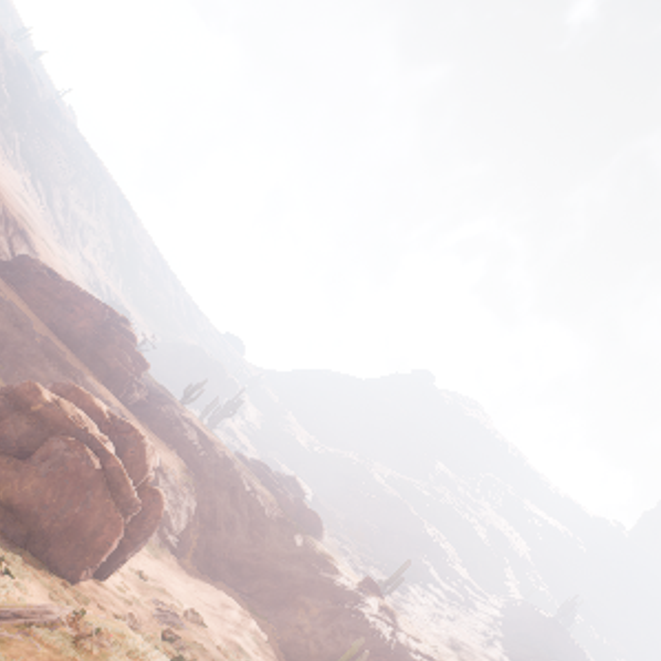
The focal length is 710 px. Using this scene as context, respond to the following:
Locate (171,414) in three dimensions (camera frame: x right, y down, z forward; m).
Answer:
(-13.19, 7.58, 60.00)

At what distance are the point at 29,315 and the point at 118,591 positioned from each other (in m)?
26.0

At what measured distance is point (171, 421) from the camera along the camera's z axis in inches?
2325

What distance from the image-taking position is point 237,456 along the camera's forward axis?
65.0m

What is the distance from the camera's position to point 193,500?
172ft

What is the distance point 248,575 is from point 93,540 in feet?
99.0

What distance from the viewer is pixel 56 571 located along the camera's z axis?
22997 mm

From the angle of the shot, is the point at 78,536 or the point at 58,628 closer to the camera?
the point at 58,628

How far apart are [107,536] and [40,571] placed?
279 centimetres

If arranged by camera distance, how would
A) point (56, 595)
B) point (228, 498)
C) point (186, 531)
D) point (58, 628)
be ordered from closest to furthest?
point (58, 628)
point (56, 595)
point (186, 531)
point (228, 498)

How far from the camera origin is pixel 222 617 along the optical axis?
41.6m

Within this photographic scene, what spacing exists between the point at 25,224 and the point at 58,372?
2372 centimetres

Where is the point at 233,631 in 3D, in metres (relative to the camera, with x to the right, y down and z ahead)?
(-5.82, 18.33, 40.78)

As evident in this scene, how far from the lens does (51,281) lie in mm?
53800

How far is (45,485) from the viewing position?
22372mm

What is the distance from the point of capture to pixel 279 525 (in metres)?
57.7

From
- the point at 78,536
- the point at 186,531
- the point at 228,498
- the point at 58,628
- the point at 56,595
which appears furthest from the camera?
the point at 228,498

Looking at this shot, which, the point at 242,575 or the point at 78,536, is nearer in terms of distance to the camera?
the point at 78,536

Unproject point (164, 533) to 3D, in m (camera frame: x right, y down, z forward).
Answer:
(-11.21, 14.20, 47.48)

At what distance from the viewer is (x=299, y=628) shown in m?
47.2

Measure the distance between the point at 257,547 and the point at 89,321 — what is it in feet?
69.3

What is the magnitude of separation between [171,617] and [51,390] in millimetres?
11140
